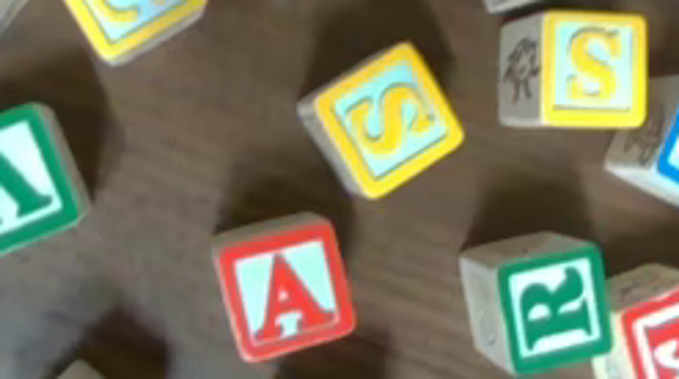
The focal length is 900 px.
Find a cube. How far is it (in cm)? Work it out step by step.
Location: (287, 289)
Endpoints: (266, 220), (302, 350)
Apparent size = √((302 − 266)² + (350 − 220)²) = 135 px
True size ≈ 3.3 cm
Distance from the camera = focal length × true size ÷ apparent size = 900 × 3.3 ÷ 135 = 22.0 cm
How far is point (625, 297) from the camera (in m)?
0.245
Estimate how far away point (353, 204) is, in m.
0.254
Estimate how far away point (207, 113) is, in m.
0.246
